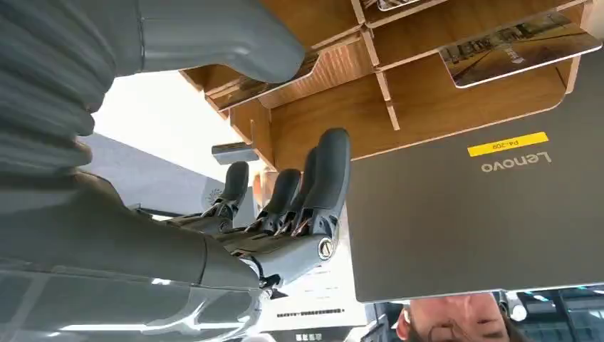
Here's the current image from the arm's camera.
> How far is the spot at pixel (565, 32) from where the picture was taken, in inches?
5.3
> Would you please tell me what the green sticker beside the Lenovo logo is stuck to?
The sticker beside the Lenovo logo is yellow, not green, and it is stuck to the laptop lid.
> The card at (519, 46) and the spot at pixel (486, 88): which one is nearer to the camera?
card at (519, 46)
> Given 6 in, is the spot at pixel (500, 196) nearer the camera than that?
No
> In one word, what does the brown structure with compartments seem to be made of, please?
Wood
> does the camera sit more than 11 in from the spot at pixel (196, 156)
Yes
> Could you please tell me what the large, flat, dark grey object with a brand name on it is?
A Lenovo laptop
